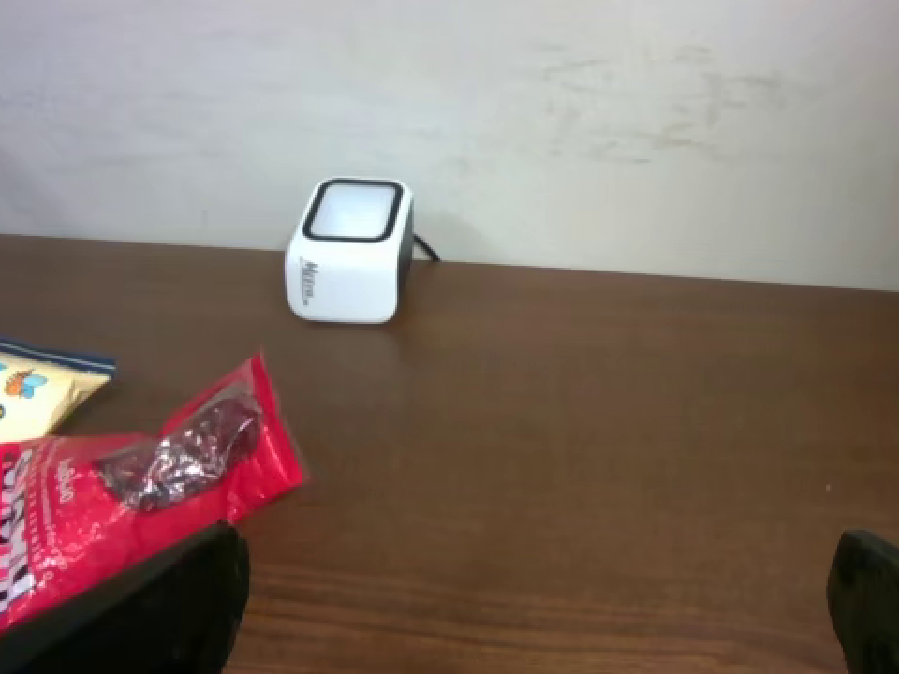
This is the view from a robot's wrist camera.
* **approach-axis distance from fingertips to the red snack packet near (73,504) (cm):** 14.1
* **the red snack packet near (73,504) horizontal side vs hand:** left
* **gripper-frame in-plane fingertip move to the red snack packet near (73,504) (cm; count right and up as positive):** [-20.9, -11.1]
